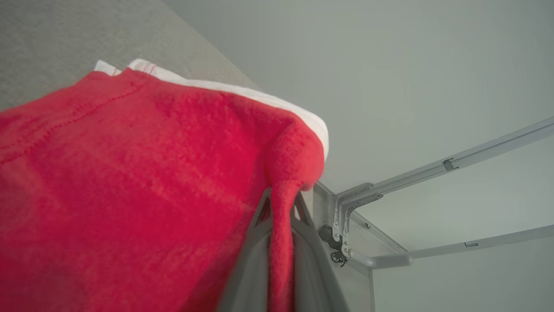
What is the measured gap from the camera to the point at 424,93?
0.53 m

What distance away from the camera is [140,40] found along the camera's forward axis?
17.9 centimetres

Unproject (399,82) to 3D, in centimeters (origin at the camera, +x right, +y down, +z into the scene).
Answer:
(30.4, -22.9, 51.9)

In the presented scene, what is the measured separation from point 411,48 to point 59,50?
585 mm

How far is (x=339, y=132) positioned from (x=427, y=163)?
0.31m

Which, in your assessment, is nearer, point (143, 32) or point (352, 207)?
point (143, 32)

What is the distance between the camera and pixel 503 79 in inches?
18.36

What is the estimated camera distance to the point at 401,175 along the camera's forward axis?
741 millimetres

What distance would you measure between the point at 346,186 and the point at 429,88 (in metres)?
0.43

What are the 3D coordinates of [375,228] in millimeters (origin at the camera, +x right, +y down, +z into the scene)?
(459, 247, 981)

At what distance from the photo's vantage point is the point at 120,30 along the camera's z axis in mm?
169

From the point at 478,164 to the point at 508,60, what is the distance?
32.1 cm

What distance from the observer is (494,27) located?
0.40 meters

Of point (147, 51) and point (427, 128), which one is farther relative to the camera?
point (427, 128)

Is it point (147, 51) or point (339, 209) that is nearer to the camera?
point (147, 51)

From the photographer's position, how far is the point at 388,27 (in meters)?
0.44

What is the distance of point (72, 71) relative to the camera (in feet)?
0.43
